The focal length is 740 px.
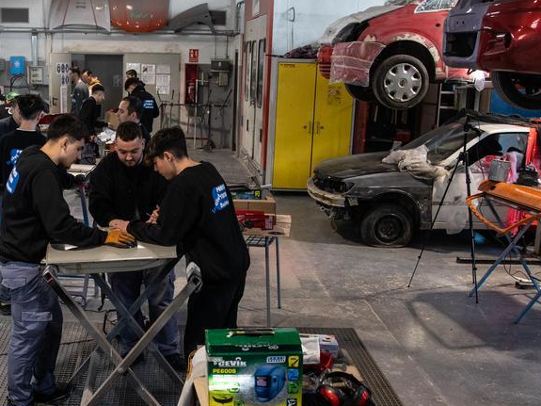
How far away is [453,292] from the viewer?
7.78 meters

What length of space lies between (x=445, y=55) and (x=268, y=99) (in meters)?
6.48

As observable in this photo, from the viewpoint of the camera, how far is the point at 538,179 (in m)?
8.54

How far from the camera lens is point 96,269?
155 inches

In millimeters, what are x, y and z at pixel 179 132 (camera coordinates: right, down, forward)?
(-558, -428, 4488)

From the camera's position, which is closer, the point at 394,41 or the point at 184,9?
the point at 394,41

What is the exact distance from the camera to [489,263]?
29.5 feet

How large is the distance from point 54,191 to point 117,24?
1481 centimetres

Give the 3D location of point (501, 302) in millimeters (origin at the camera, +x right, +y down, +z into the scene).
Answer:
(2198, 977, 7574)

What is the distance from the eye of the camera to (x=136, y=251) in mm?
4070

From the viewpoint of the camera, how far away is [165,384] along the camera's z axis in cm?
503

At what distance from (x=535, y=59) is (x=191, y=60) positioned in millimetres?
14373

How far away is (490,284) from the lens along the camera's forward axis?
8.16 m

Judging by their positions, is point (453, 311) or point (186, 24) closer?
point (453, 311)

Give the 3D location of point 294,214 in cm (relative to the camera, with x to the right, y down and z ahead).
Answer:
(34, 17, 1109)

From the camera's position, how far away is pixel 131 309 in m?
4.70

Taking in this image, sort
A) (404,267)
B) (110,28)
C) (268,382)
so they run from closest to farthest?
(268,382), (404,267), (110,28)

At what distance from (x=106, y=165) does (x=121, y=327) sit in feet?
3.76

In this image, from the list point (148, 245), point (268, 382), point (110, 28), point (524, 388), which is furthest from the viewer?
point (110, 28)

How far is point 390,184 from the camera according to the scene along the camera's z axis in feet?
30.4

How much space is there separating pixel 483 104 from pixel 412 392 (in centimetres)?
639

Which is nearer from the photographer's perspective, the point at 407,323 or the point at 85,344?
the point at 85,344

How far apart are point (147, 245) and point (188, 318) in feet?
1.69
